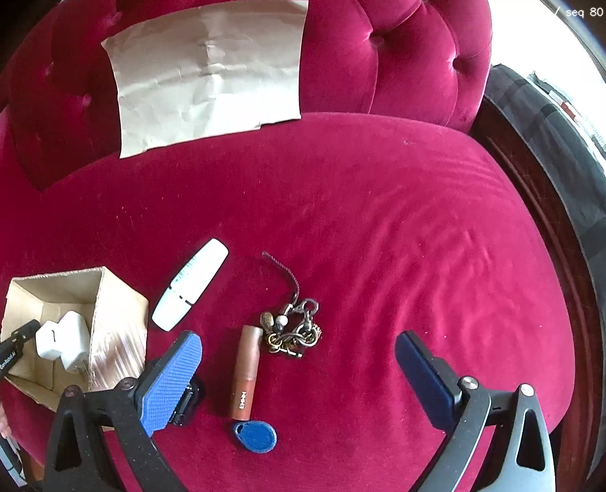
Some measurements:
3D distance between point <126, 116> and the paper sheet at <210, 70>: 16.1 cm.
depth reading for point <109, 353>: 11.0 cm.
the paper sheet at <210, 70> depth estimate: 27.4 cm.
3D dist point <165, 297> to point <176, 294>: 1.0 cm.
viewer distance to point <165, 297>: 16.8 cm.
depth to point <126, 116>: 27.3 cm.
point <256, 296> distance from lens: 19.3 cm.
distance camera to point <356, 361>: 16.8 cm.
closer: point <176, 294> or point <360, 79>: Point <176, 294>.
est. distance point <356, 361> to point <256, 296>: 9.8 cm.
